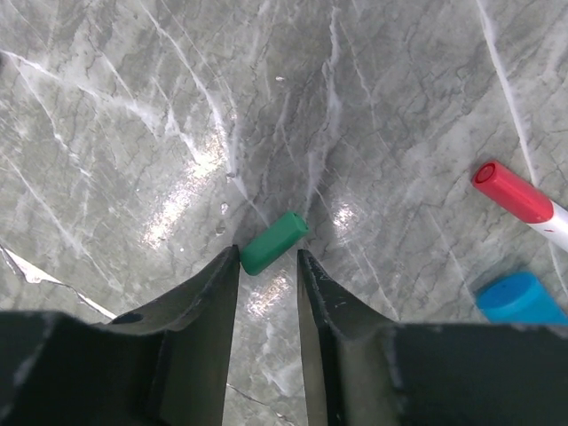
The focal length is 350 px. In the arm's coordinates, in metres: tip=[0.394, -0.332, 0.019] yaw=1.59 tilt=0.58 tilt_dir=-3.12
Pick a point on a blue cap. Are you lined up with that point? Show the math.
Blue cap: at (517, 297)
Where the gripper would land: (269, 256)
Gap right in the picture ≈ 0.104 m
Gap up in the picture ≈ -0.012 m
Picture right, in the arm's axes = (cos(yaw), sin(yaw)) = (cos(1.59), sin(1.59)) = (-0.019, 1.000)
Picture up, in the arm's axes = (-sin(yaw), cos(yaw)) = (-1.000, -0.019)
Move = gap right × picture right + gap up × picture up = 0.104 × (-0.019, 1.000) + (-0.012) × (-1.000, -0.019) = (0.010, 0.104) m
New position = tip + move = (0.394, -0.332) + (0.010, 0.104) = (0.404, -0.228) m
Distance to move = √(0.010² + 0.104²) = 0.104 m
Lined up (within 0.02 m)? 0.104 ≥ 0.02, so no
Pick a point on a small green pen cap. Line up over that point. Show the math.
Small green pen cap: at (271, 244)
Where the gripper would land: (269, 256)
Gap right in the picture ≈ 0.001 m
Gap up in the picture ≈ 0.007 m
Picture right, in the arm's axes = (cos(yaw), sin(yaw)) = (cos(1.59), sin(1.59)) = (-0.019, 1.000)
Picture up, in the arm's axes = (-sin(yaw), cos(yaw)) = (-1.000, -0.019)
Move = gap right × picture right + gap up × picture up = 0.001 × (-0.019, 1.000) + 0.007 × (-1.000, -0.019) = (-0.007, 0.001) m
New position = tip + move = (0.394, -0.332) + (-0.007, 0.001) = (0.387, -0.331) m
Distance to move = √((-0.007)² + 0.001²) = 0.007 m
Lined up to begin with (within 0.02 m)? 0.007 < 0.02, so yes
